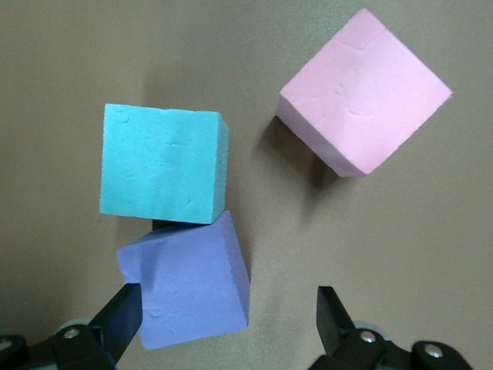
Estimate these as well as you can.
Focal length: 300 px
The sideways correction needed to align the end effector with the purple block located at column 189, row 281 is 21 millimetres left.
Pointing the TCP at the purple block located at column 189, row 281 means moving it in the image up.
